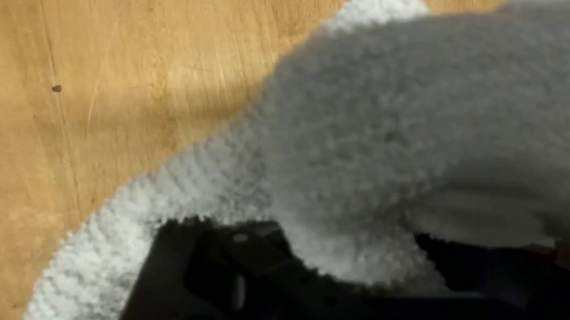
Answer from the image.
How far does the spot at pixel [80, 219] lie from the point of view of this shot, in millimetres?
Roughly 286 mm.
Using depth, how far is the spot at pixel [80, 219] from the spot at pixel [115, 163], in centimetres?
4.6 cm or so.
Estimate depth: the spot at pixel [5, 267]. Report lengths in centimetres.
The camera is 29.1 cm from the spot at pixel [5, 267].
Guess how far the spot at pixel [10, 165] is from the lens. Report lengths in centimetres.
Approximately 28.5 cm.
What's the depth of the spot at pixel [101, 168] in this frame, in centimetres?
It's 28.3 cm away.
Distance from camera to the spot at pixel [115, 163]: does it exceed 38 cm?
No
